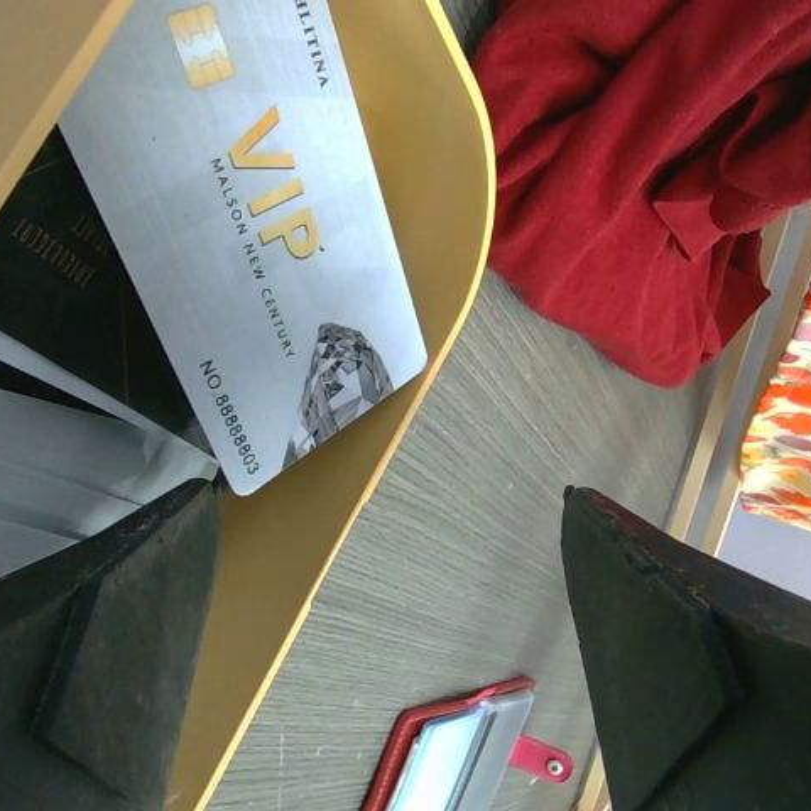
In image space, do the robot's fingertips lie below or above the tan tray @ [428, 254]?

below

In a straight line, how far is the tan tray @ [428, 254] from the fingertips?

around 59 mm

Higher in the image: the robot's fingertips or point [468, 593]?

the robot's fingertips

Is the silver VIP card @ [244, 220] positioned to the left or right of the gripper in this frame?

left

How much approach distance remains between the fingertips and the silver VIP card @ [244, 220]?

around 25 mm

